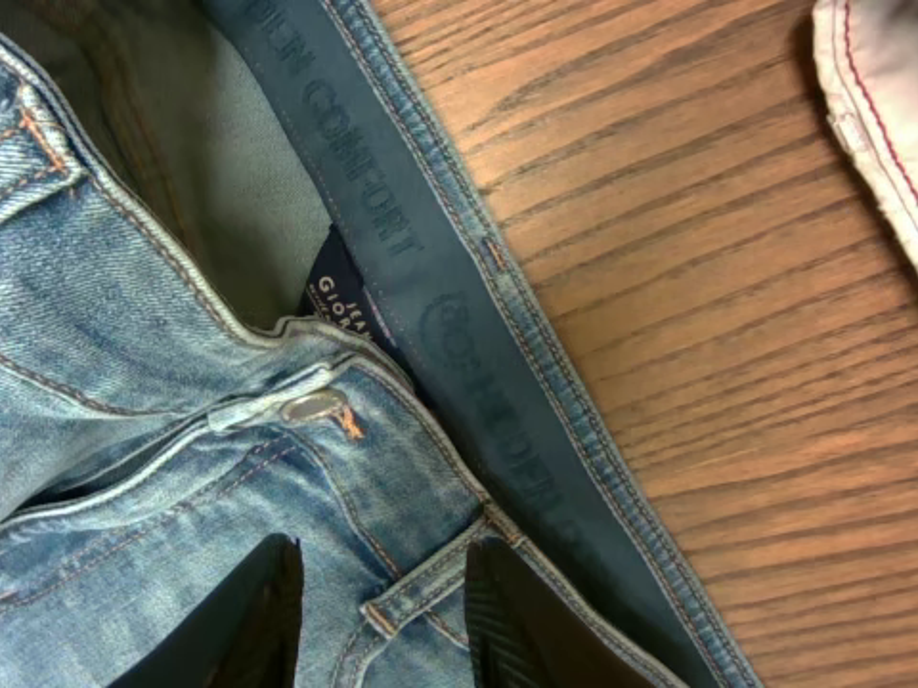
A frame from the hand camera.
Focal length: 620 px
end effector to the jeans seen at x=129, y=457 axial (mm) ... 83
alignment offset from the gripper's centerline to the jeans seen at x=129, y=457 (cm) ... 7.6 to the left; 3.8 down
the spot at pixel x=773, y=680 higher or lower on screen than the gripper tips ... lower
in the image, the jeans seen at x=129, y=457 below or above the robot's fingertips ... above
